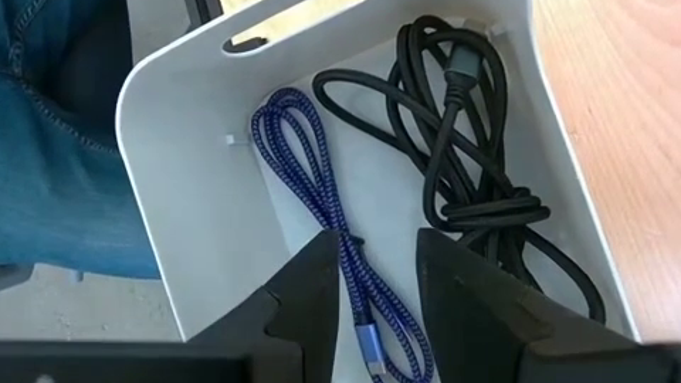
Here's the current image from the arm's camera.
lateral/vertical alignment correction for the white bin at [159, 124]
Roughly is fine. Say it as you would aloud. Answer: Left seven centimetres; up one centimetre.
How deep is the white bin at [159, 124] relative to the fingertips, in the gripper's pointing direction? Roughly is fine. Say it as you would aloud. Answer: Seven centimetres.
